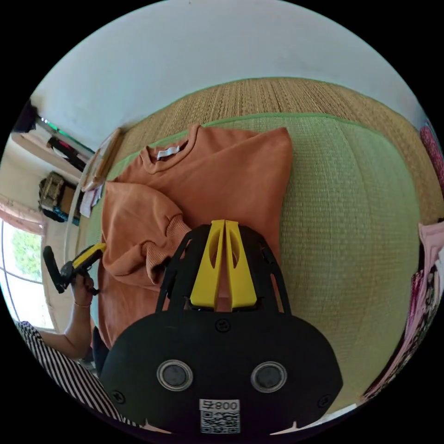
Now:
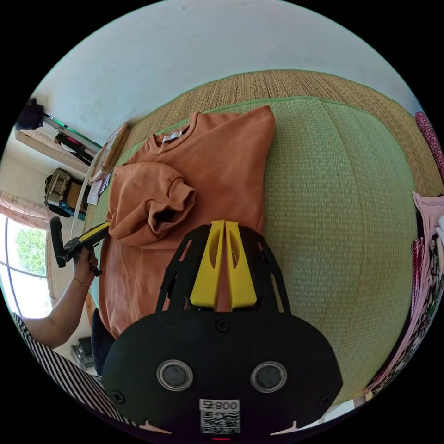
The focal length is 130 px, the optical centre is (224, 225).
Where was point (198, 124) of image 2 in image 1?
[198, 140]
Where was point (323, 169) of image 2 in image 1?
[341, 212]
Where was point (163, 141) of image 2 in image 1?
[158, 158]
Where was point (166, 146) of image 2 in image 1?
[162, 165]
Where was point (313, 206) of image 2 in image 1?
[328, 256]
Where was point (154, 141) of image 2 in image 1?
[148, 156]
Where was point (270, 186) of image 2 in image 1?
[284, 231]
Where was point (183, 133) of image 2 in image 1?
[181, 149]
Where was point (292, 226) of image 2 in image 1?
[304, 278]
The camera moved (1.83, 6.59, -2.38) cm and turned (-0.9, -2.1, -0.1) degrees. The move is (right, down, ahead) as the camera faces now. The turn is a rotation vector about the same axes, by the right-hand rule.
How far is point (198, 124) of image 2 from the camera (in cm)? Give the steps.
Match in image 1: (198, 140)
Lens distortion: too large to triangulate
Depth by eye ≈ 25.8 cm
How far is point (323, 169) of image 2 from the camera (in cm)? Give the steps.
Match in image 1: (341, 212)
Lens distortion: too large to triangulate
Depth by eye ≈ 15.5 cm
